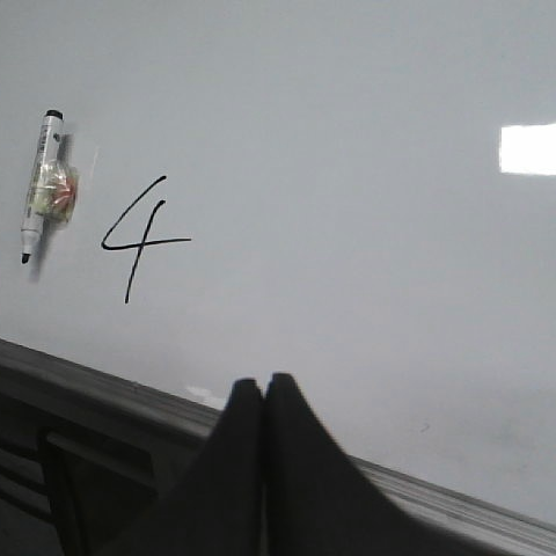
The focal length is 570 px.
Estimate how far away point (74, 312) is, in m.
0.42
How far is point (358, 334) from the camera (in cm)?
31.3
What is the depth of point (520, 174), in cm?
29.5
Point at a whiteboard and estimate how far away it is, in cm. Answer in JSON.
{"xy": [441, 298], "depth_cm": 29.7}
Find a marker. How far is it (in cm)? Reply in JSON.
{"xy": [48, 145], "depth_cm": 46.3}
